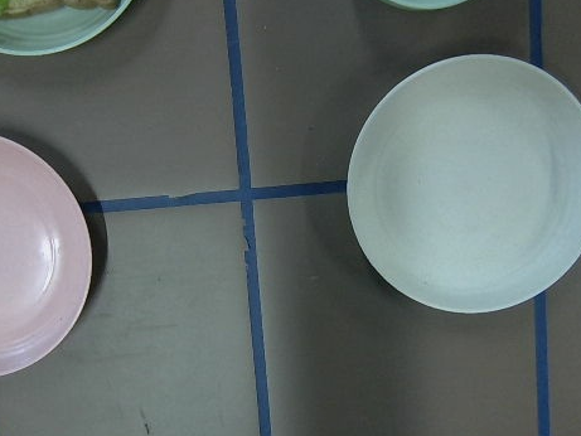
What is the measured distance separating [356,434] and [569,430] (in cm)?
18.4

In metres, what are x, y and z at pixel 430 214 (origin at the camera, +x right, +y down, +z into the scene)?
(0.113, -0.002, 0.483)

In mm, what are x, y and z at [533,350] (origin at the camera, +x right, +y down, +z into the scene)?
(206, 113, 503)

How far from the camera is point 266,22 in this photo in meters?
0.474

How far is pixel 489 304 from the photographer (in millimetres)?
476

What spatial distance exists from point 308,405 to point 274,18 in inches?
12.63

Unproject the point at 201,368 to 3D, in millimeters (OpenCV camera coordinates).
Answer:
(-76, 128, 495)

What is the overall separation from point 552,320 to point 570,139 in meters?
0.151

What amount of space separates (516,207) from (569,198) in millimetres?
40

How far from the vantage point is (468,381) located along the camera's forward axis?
0.503 meters

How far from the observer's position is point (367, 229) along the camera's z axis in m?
0.472

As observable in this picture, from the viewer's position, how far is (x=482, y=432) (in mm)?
506

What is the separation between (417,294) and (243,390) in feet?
0.548

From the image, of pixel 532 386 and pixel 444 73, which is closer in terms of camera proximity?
pixel 444 73

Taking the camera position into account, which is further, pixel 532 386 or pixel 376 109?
pixel 532 386

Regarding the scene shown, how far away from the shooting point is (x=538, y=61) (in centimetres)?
48.4

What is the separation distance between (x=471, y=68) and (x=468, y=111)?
33mm

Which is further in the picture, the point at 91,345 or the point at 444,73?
the point at 91,345

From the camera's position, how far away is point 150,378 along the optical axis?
0.494 m

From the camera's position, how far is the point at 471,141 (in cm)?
47.9

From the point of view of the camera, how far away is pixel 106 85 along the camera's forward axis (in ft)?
1.559
